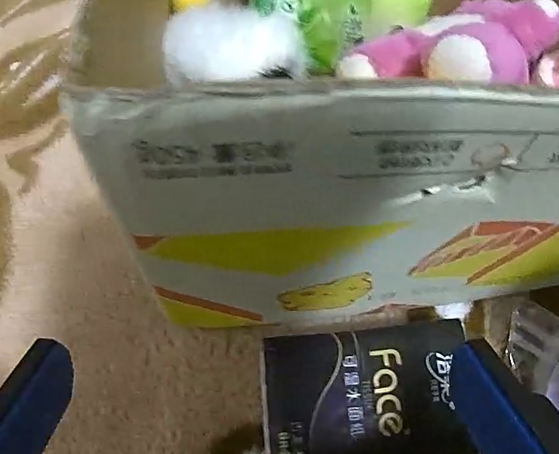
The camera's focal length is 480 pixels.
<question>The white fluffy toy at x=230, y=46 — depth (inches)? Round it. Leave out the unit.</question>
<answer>6</answer>
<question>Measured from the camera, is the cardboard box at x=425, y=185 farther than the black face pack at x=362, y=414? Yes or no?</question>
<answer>No</answer>
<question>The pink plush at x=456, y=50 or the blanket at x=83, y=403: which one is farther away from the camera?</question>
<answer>blanket</answer>
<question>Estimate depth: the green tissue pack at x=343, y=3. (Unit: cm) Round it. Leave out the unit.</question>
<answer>17</answer>
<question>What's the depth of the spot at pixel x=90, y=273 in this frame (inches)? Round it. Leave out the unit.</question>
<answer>7</answer>
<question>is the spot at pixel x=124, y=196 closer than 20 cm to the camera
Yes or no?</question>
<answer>Yes</answer>
